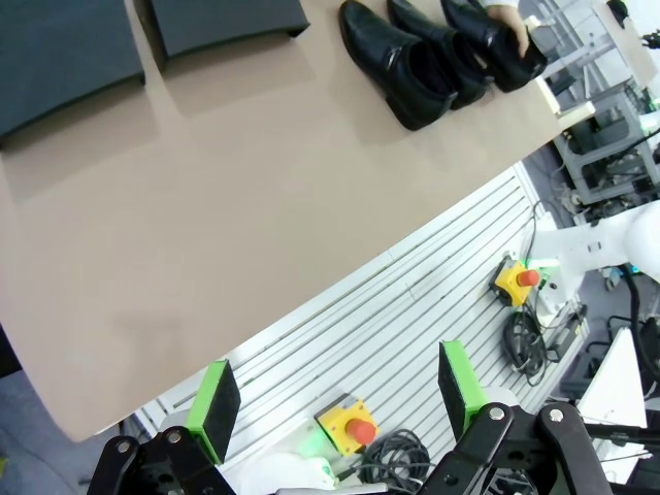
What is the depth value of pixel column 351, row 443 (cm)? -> 55.7 cm
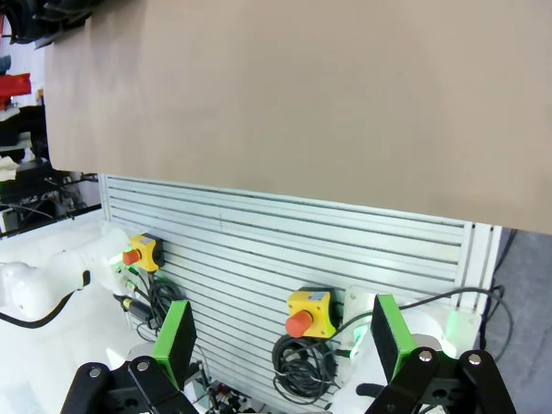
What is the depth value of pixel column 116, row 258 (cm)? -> 85.8 cm
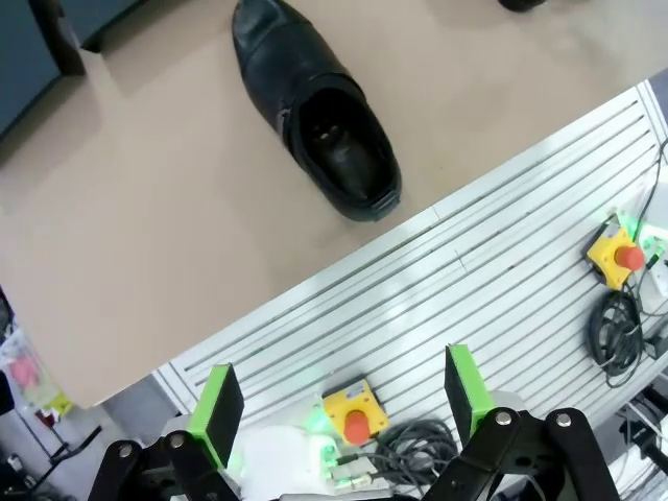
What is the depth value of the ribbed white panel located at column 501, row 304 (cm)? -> 56.3 cm
